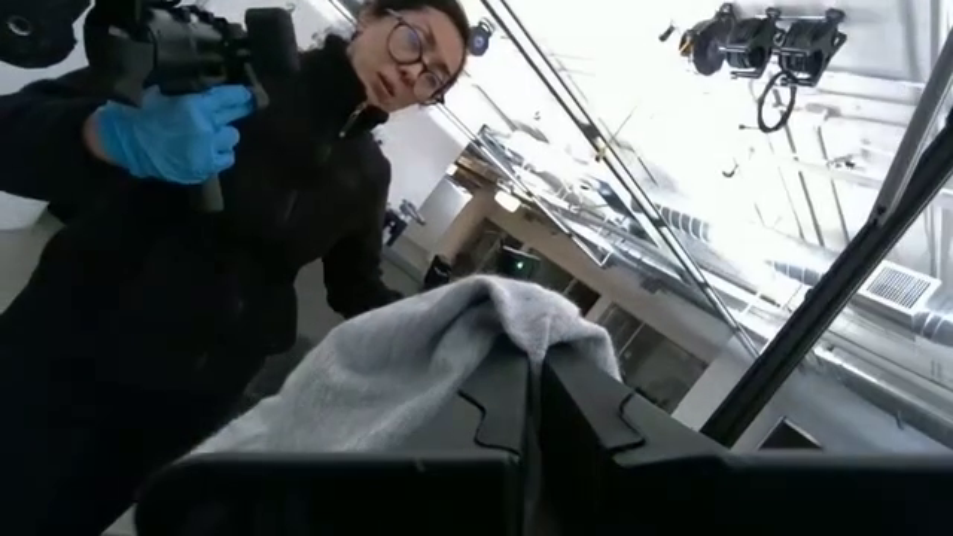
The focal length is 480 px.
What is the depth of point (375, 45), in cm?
62.6
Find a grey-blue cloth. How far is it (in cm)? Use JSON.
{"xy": [512, 322], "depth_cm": 9.3}
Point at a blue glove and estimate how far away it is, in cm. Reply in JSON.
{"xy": [170, 134], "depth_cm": 37.8}
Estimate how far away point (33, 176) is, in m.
0.439
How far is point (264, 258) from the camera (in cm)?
62.8
